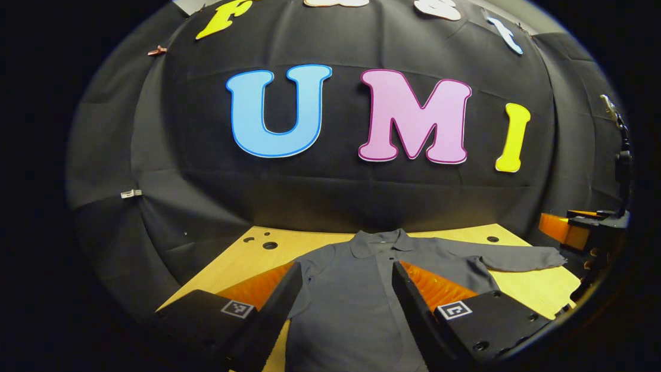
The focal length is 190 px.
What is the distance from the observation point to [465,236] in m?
0.563

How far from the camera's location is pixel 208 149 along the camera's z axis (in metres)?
0.567

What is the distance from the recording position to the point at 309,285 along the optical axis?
397 mm

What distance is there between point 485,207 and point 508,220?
0.223 metres

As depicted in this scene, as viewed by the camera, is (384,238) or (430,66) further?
(384,238)

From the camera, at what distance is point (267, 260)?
1.647ft

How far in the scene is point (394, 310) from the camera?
0.977 feet

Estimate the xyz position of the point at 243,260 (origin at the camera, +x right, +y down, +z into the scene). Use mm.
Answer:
(-265, 251, 490)

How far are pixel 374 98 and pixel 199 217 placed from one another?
2.576 ft

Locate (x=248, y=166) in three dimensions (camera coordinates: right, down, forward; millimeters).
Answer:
(-272, -72, 586)

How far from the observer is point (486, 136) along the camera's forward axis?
0.455m

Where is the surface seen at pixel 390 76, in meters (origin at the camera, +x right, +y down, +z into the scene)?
(0.164, -0.355, 0.437)

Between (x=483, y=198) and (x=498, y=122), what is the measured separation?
0.330 m

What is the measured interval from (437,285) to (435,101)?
21.63 inches

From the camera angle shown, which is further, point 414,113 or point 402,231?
point 402,231

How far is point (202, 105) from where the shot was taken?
504mm

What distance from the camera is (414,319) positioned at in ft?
0.257

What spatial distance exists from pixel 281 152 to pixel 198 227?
49.9 cm

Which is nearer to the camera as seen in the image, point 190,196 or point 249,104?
point 249,104

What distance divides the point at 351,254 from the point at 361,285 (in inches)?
6.20

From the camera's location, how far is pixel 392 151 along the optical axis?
0.520 metres
